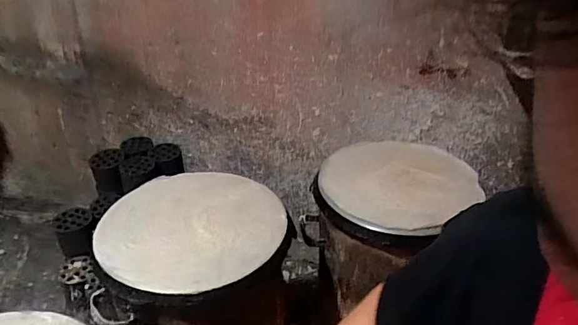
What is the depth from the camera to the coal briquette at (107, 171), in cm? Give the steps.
Edges: (105, 149), (105, 193)
Actual size parallel to the image plane ≈ 12.9 cm
Size in pixels = 193 - 149 = 44 px
Focal length ≈ 440 px
Distance = focal length * actual size / size in pixels = 440 * 12.9 / 44 = 129.0 cm
